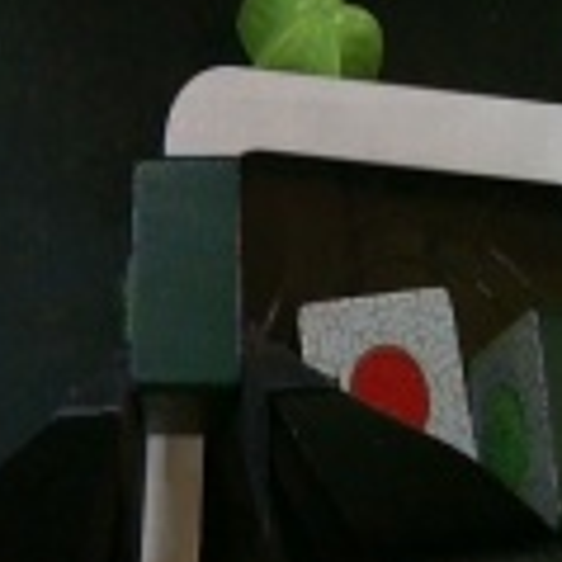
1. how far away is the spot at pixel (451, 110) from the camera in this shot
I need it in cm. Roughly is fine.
23cm.
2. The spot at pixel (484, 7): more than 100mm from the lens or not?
Yes.
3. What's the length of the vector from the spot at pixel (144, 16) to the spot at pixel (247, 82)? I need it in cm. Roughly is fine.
6cm.
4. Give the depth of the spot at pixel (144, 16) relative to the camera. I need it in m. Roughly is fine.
0.26m.
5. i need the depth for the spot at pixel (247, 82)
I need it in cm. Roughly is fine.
22cm.
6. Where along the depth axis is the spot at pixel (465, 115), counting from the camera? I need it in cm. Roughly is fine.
23cm.
